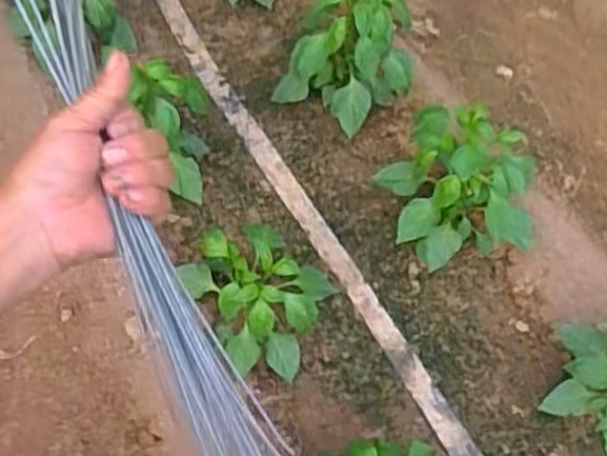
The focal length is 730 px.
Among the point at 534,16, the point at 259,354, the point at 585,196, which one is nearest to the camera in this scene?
the point at 259,354

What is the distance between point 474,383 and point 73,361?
837 millimetres

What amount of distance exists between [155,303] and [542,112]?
1.562 m

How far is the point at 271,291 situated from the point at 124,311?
329 millimetres

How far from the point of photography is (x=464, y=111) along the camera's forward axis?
1.472 meters

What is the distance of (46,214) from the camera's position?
1.514 ft

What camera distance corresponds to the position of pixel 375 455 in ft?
3.657

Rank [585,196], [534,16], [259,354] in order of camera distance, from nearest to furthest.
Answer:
[259,354], [585,196], [534,16]

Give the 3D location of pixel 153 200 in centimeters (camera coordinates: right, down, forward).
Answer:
(-10.3, -1.8, 49.4)

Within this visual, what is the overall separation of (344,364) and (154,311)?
103.9 centimetres

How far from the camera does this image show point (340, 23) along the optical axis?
1637mm

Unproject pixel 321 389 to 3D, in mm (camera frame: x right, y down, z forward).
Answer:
(36, 333, 1481)

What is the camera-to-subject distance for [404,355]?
1.535 m

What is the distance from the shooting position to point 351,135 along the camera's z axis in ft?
5.742

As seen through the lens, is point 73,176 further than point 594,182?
No

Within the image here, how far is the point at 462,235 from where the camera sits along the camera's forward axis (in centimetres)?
159.0

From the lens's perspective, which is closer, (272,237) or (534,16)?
(272,237)

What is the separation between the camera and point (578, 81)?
1934 mm

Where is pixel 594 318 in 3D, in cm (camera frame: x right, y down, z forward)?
(59.3, 18.8, 151.2)

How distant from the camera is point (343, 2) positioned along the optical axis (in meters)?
1.596

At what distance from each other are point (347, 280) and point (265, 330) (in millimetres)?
323

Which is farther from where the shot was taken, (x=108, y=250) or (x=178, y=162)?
(x=178, y=162)

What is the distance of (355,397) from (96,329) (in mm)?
558
